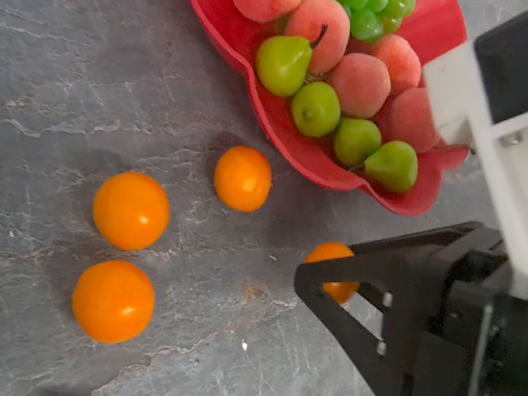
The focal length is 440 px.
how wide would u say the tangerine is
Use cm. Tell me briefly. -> Edge to edge, the tangerine spans 3.2 cm.
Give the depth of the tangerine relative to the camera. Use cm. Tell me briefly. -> The tangerine is at a depth of 19.1 cm.
